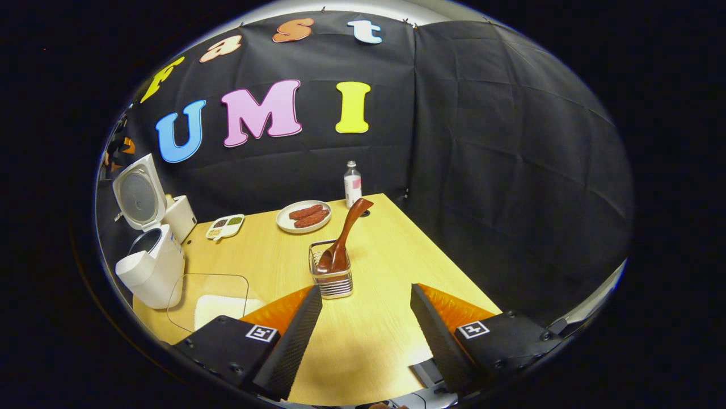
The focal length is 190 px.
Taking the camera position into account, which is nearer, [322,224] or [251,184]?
[322,224]

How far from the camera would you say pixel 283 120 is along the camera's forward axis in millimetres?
639

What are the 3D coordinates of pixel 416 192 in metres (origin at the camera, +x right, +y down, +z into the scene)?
(0.298, -0.109, 1.006)

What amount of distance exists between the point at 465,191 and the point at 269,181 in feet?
2.950

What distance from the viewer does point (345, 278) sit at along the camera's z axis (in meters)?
0.300

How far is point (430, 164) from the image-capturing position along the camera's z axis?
877 mm

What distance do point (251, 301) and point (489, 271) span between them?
0.946m

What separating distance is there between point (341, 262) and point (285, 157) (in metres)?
0.620

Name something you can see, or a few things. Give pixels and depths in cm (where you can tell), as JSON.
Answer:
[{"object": "wire chopstick holder", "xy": [332, 278]}, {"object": "bottle", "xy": [352, 183], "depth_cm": 62.8}, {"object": "brown wooden spoon", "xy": [342, 238], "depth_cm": 33.9}, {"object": "white rice cooker", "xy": [152, 271]}, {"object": "small divided dish", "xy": [225, 225], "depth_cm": 55.5}, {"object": "wooden table", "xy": [386, 341], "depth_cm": 23.1}]

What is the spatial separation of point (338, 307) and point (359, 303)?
0.042 m

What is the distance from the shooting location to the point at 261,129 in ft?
2.006

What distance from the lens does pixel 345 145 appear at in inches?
31.92

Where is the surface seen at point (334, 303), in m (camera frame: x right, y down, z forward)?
(-0.059, 0.213, 0.315)

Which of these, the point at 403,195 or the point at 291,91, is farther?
the point at 403,195

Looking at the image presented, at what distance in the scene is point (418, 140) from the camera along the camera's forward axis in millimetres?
903

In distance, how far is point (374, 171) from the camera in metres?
0.939

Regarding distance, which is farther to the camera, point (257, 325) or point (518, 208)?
point (518, 208)

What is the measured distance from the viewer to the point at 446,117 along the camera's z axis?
0.717m
